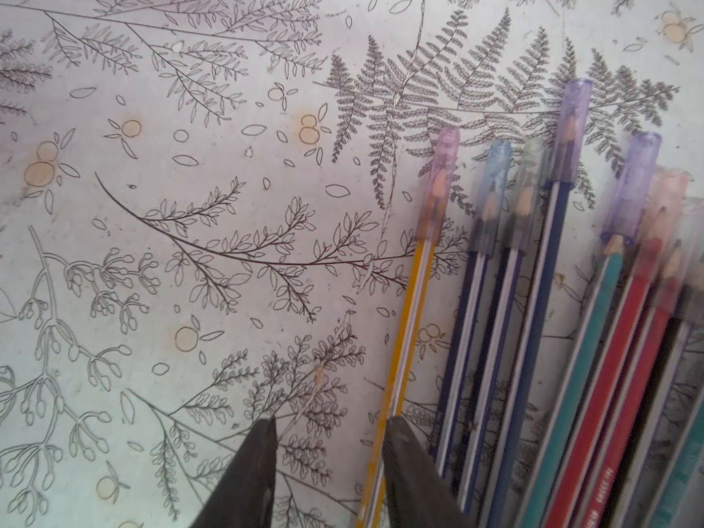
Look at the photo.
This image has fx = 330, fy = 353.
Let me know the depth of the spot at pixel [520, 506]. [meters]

About 0.125 m.

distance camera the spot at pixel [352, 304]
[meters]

About 0.135 m.

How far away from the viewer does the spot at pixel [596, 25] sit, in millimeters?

About 165 mm.

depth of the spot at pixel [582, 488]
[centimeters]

About 12.6 cm.

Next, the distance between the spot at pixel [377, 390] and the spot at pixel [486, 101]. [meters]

About 0.127 m.

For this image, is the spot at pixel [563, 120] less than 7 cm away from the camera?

No.

